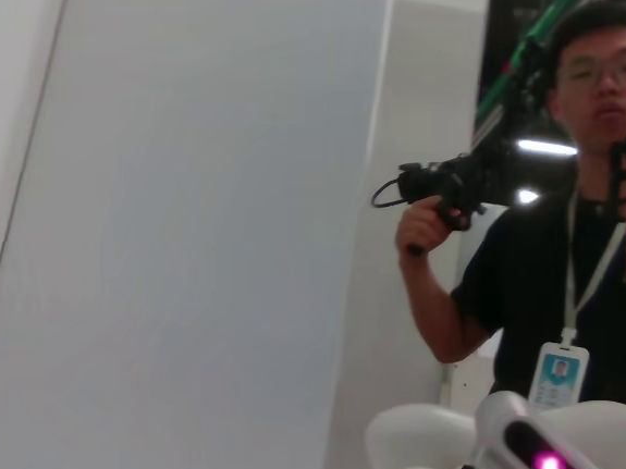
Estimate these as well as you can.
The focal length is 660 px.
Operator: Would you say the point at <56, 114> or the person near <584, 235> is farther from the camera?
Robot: person near <584, 235>
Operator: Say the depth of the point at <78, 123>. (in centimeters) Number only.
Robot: 71.8
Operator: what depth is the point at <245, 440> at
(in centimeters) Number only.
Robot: 68.6
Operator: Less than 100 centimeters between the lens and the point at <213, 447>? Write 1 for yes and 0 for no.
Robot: 1
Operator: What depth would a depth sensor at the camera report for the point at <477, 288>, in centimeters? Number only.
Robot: 102.8
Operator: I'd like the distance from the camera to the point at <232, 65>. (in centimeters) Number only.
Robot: 72.8
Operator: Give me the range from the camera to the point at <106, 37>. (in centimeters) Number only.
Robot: 72.9
